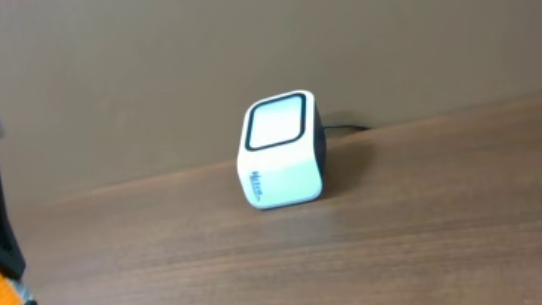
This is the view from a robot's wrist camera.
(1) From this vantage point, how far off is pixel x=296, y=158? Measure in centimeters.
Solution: I'd estimate 50.4cm.
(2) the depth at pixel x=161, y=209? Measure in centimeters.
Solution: About 64.2cm from the camera.
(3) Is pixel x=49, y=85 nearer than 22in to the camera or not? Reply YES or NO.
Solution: NO
